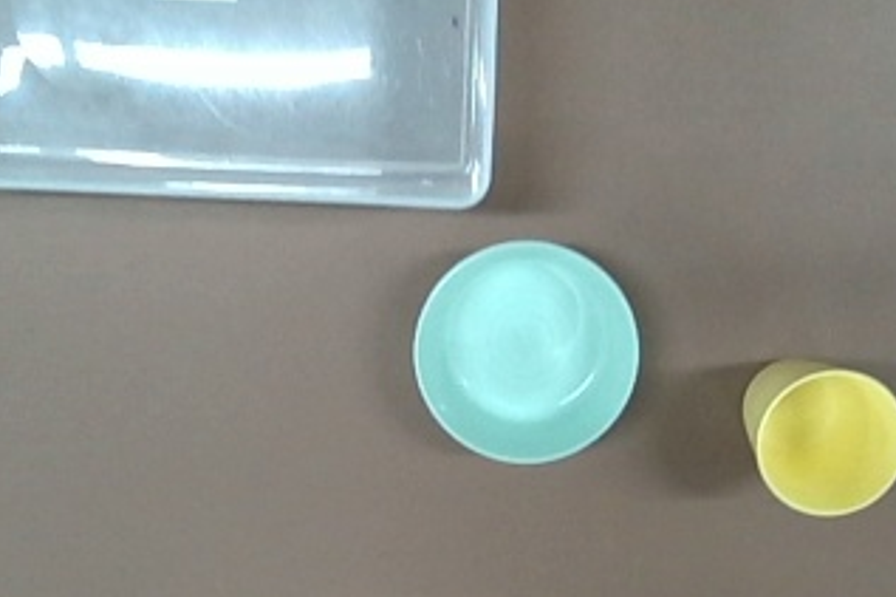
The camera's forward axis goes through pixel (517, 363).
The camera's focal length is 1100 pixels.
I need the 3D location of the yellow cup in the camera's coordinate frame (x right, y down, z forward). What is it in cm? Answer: 16.7, 4.2, 59.6
